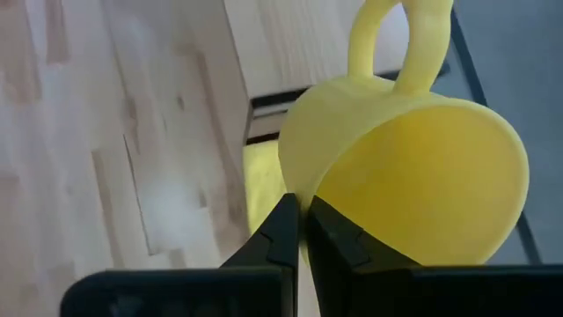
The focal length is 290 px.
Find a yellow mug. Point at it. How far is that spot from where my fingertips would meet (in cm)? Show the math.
Where the fingertips would meet: at (307, 205), depth ≈ 10.9 cm
Yellow mug: at (407, 155), depth ≈ 15.4 cm
Ahead = object depth - fingertip depth = 15.4 - 10.9 = 4.5 cm
Right of the fingertips ≈ 5.9 cm
Down from the fingertips ≈ -1.9 cm
Distance = √(ahead² + right² + down²) = √(4.5² + 5.9² + (-1.9)²) = 7.7 cm
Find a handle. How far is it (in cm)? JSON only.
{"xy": [428, 12], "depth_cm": 9.6}
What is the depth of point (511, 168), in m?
0.11
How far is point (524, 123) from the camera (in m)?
1.52
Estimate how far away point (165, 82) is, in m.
0.41
